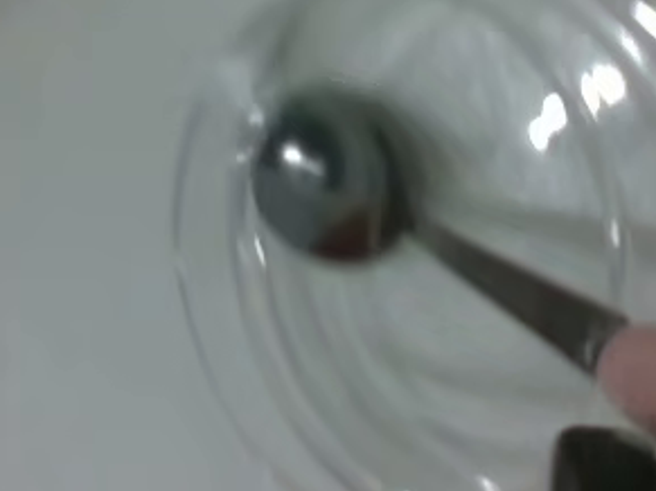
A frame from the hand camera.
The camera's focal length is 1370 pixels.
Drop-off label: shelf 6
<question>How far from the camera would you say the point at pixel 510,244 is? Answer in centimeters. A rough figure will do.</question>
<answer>~19 cm</answer>
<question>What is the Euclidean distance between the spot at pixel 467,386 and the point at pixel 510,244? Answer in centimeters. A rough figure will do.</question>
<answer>~2 cm</answer>
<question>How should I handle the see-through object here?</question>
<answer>Gently, without knocking it</answer>
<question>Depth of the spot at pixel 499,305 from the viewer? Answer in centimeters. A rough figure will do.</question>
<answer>~19 cm</answer>
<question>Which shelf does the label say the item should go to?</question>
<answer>The label says it should go to shelf 6.</answer>
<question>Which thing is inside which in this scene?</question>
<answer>The shiny spoon-like utensil is inside the clear bowl.</answer>
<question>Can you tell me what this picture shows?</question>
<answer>A blurry close-up shows a shiny metal spoon-like utensil in a clear round bowl on a pale surface, with a pinkish fingertip at the right edge.</answer>
